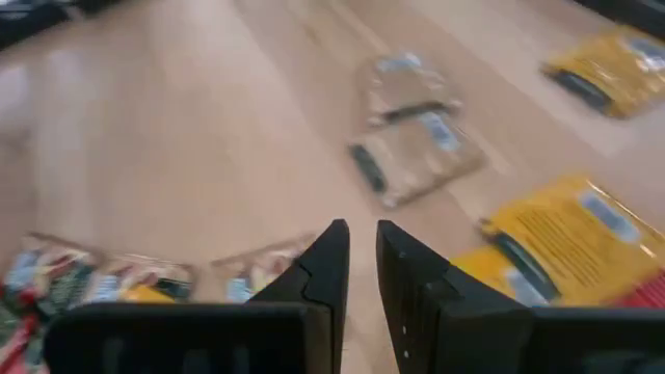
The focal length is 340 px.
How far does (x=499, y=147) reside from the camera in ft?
0.74

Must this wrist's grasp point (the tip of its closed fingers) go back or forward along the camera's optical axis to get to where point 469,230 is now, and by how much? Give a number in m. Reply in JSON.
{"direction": "forward", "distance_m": 0.093}

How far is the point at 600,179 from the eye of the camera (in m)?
0.20

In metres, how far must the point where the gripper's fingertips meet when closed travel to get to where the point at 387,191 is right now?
0.12

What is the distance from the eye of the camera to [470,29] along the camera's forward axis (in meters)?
0.29

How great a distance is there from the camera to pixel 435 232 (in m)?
0.21

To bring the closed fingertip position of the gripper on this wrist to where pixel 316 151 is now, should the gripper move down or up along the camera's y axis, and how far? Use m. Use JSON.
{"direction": "up", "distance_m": 0.044}

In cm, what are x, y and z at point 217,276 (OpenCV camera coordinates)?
(-7.4, 6.0, 21.9)

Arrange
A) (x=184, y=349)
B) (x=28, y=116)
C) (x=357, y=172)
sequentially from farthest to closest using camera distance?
(x=28, y=116) > (x=357, y=172) > (x=184, y=349)

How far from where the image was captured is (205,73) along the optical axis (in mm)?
330

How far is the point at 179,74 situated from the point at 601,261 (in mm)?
368

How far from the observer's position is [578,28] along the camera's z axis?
10.32 inches

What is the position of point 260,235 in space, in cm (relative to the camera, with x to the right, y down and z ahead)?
(-4.8, 3.4, 22.9)

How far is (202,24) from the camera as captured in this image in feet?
1.23

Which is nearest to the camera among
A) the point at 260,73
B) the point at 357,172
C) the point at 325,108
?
the point at 357,172

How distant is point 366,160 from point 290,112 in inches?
3.30

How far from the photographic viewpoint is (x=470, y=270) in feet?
0.61

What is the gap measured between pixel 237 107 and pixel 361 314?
20.2cm

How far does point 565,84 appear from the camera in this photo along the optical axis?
238 millimetres

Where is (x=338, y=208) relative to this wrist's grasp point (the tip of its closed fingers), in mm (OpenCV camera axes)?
(-6, -3, 118)

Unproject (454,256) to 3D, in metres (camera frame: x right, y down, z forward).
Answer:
(0.072, 0.041, 0.197)

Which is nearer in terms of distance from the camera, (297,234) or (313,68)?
(297,234)

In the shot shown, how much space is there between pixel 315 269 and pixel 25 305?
264 mm

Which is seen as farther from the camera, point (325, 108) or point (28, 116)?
point (28, 116)

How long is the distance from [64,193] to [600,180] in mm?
399

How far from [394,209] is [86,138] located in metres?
0.29

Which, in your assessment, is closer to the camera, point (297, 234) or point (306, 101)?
point (297, 234)
